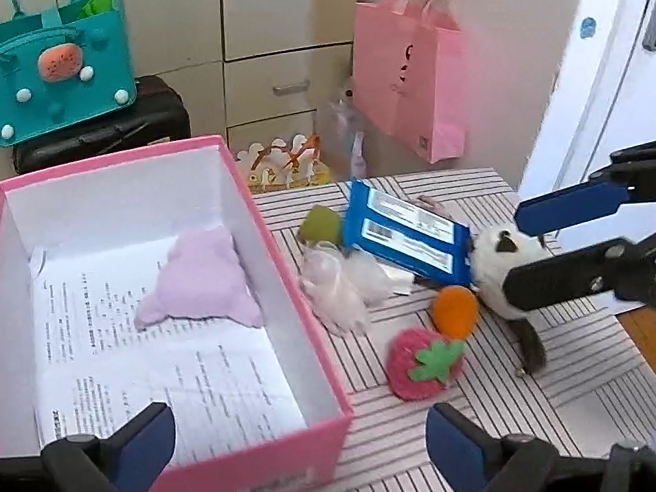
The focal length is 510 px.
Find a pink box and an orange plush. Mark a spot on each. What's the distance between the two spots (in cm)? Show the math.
Pink box: pixel (260, 457), depth ≈ 25.9 cm
Orange plush: pixel (455, 310), depth ≈ 42.2 cm
Difference in the image plane ≈ 17.0 cm
Depth difference = 42.2 - 25.9 = 16.3 cm
Straight-line distance = √(difference in the image plane² + depth difference²) = √(17.0² + 16.3²) = 23.6 cm
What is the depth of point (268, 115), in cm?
127.6
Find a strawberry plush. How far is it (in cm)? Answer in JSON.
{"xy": [422, 363], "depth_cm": 37.8}
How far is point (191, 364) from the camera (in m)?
0.404
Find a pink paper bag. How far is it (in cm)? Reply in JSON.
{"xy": [413, 80], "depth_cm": 89.0}
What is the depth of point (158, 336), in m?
0.420
